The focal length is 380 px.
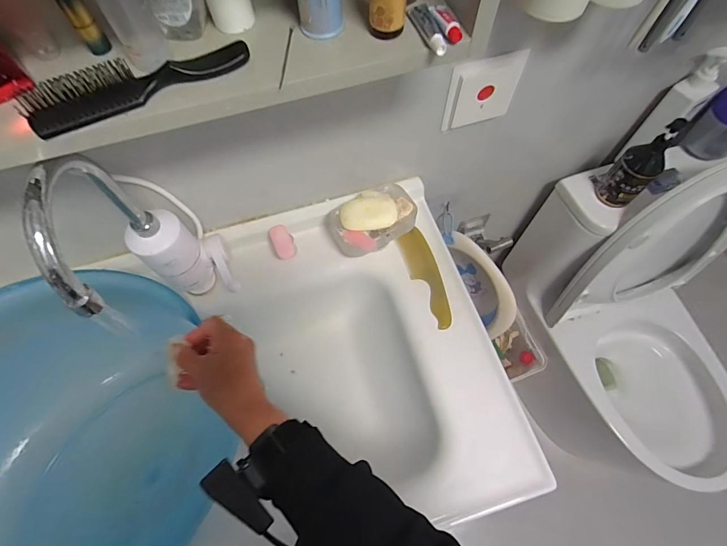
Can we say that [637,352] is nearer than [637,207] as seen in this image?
No

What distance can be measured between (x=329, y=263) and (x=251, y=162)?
20.6 cm

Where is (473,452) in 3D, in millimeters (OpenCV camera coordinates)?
(149, 244, 514)

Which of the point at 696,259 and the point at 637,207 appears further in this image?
the point at 696,259

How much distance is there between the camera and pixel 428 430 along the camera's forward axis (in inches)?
21.18

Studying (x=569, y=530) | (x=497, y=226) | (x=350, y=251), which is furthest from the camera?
(x=569, y=530)

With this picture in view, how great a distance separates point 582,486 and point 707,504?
43.4 cm

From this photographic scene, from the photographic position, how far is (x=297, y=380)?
694mm

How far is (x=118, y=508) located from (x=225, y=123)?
0.440m

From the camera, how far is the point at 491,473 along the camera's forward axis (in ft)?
1.643

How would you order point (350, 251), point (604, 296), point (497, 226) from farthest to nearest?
1. point (497, 226)
2. point (604, 296)
3. point (350, 251)

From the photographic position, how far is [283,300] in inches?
26.75

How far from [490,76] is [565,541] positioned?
56.95 inches

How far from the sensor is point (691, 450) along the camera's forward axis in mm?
1007

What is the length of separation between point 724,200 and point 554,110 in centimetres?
39.0

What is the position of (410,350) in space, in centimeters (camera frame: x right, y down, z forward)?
(7.2, 11.8, 57.7)

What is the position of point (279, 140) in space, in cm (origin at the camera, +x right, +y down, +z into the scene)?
(-11.5, -18.0, 51.5)

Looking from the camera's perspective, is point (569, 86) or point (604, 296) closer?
point (569, 86)

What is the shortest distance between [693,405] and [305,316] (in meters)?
1.094

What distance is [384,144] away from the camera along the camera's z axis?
0.567m

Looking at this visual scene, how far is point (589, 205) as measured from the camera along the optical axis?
2.446 ft

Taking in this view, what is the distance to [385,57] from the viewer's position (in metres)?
0.319

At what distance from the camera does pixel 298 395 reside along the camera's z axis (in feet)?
2.277
